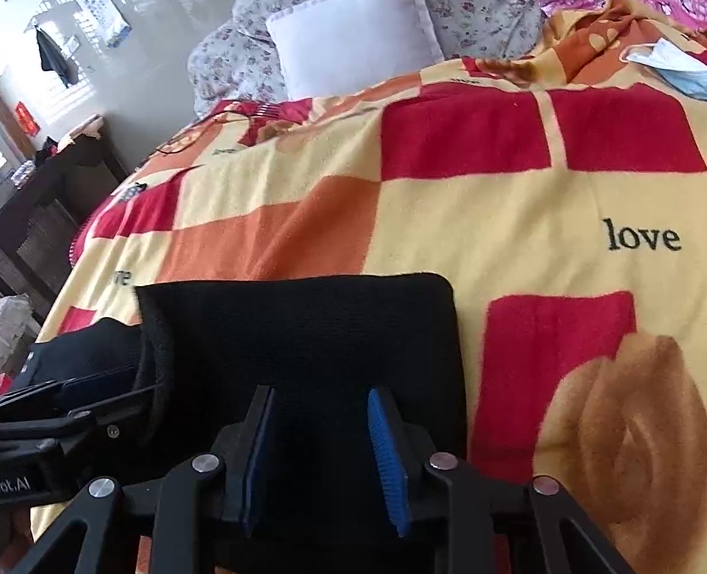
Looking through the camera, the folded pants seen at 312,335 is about 146 mm away.
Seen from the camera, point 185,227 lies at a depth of 330 mm.
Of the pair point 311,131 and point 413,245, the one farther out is point 311,131.
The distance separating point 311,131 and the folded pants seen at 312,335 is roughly 210 mm.
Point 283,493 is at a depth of 113 mm.
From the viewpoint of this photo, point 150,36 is 1050 mm away.
